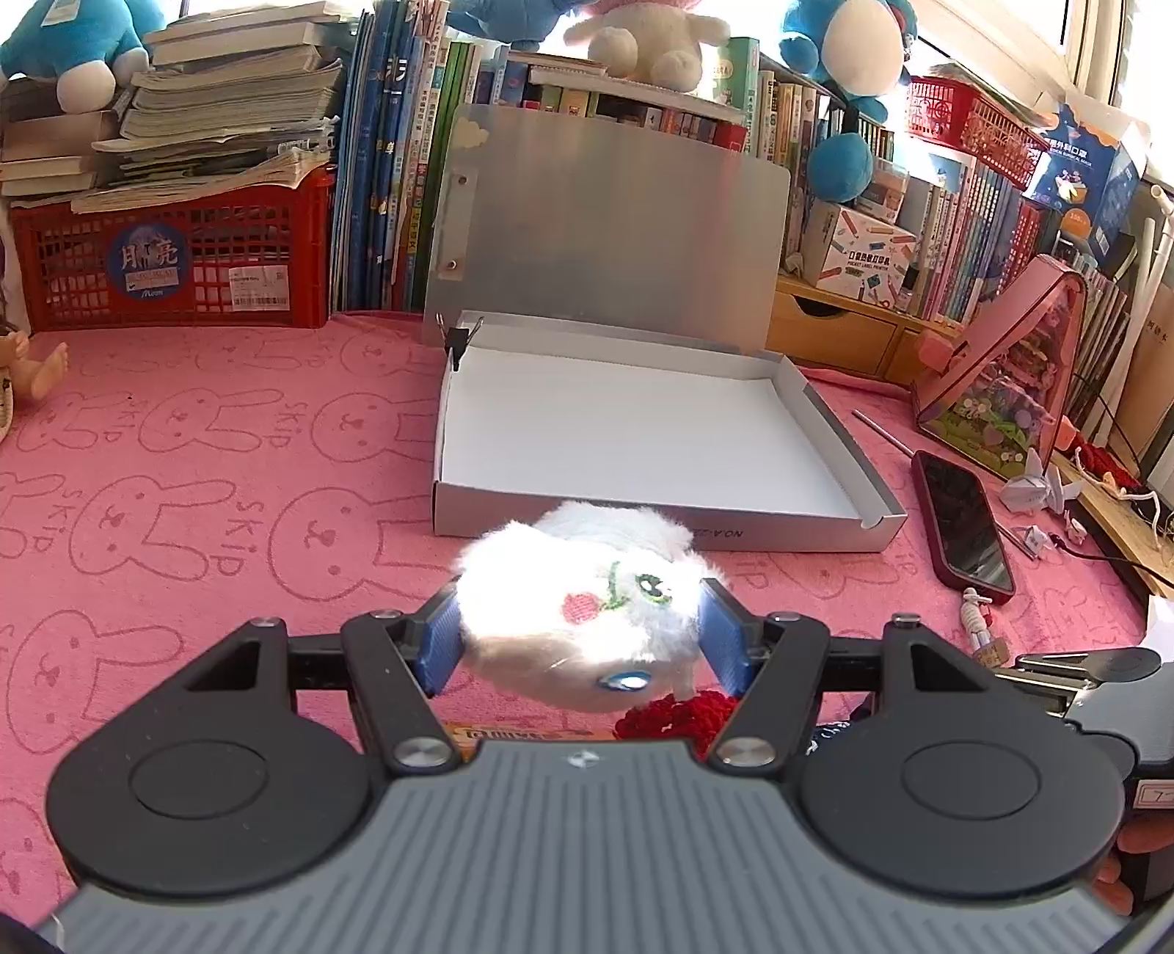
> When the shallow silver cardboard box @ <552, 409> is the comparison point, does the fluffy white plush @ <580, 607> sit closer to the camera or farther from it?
closer
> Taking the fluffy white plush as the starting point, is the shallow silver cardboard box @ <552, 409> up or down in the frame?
up
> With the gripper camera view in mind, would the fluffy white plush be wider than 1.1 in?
yes
